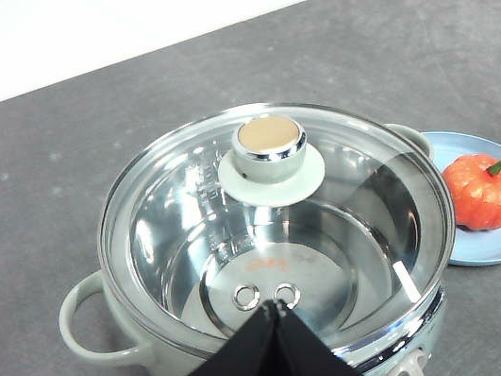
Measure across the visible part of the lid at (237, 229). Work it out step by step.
True size ≈ 23.6 cm
Opposite edges: (100, 235), (452, 221)
Size in pixels = √((452 - 100)² + (235 - 221)²) = 352 px
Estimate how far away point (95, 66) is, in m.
0.74
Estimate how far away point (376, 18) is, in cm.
80.9
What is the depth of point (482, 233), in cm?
44.1
